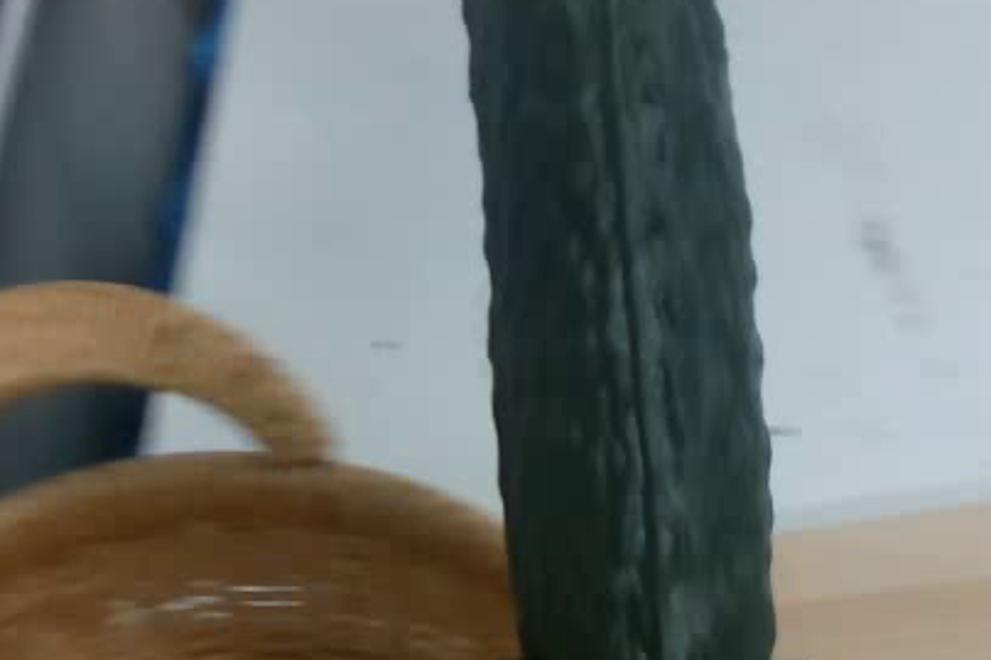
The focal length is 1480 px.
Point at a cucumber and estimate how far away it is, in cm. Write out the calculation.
Position in the image: (621, 403)
Opposite edges: (500, 432), (764, 411)
Size in pixels = √((764 - 500)² + (432 - 411)²) = 265 px
Actual size ≈ 2.8 cm
Depth = focal length · actual size / size in pixels = 1480 · 2.8 / 265 = 15.6 cm
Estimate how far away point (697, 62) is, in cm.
15.4
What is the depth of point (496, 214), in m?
0.16
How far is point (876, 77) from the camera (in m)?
0.43
